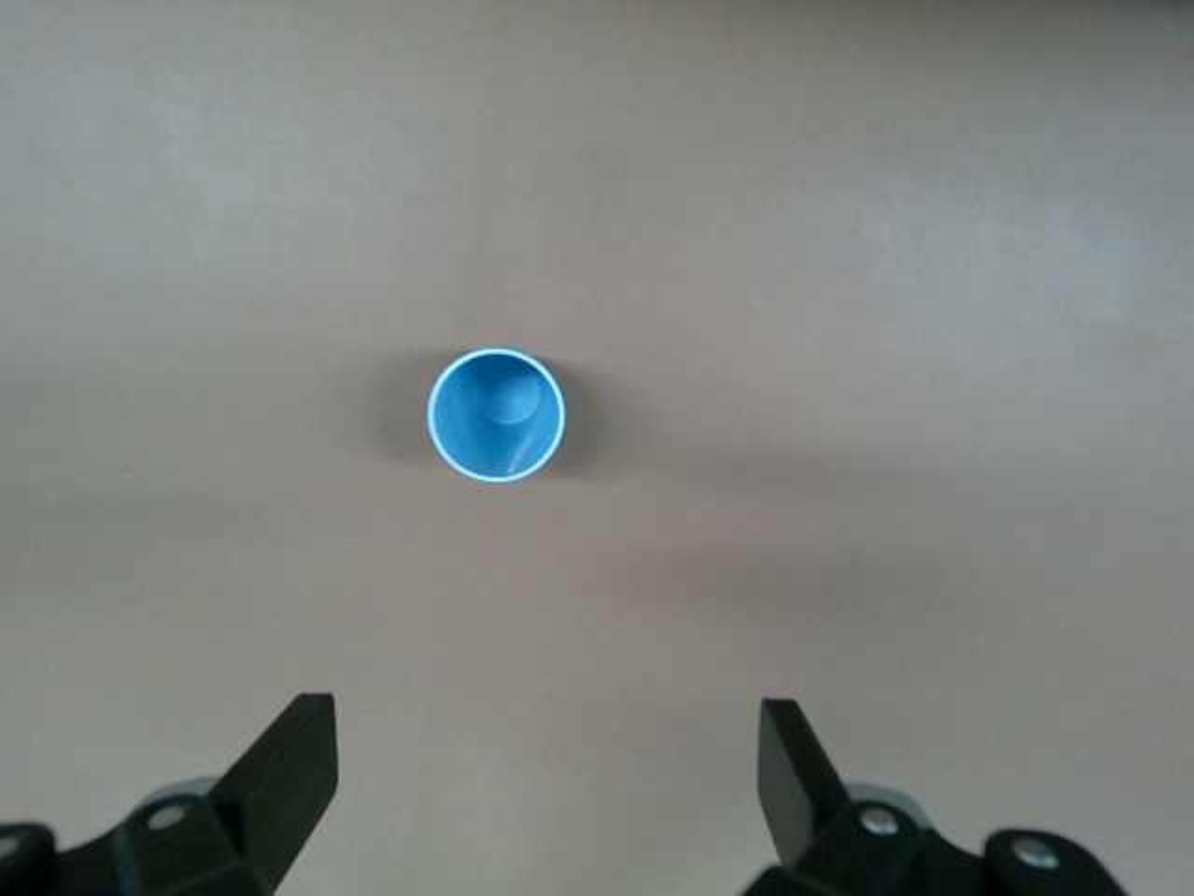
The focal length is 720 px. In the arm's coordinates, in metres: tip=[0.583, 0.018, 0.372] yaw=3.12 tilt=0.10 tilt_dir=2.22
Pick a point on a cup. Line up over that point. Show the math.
Cup: pixel (495, 406)
Going straight down, the gripper lands at: (550, 435)
Gap right in the picture ≈ -0.038 m
Gap up in the picture ≈ 0.022 m
Picture right, in the arm's axes = (cos(yaw), sin(yaw)) = (cos(3.12), sin(3.12)) = (-1.000, 0.022)
Picture up, in the arm's axes = (-sin(yaw), cos(yaw)) = (-0.022, -1.000)
Move = gap right · picture right + gap up · picture up = -0.038 · (-1.000, 0.022) + 0.022 · (-0.022, -1.000) = (0.038, -0.023) m
Target = tip + move = (0.583, 0.018) + (0.038, -0.023) = (0.621, -0.005) m
Distance to move = √(0.038² + (-0.023)²) = 0.044 m
Already lined up (within 0.02 m)? 0.044 ≥ 0.02, so no
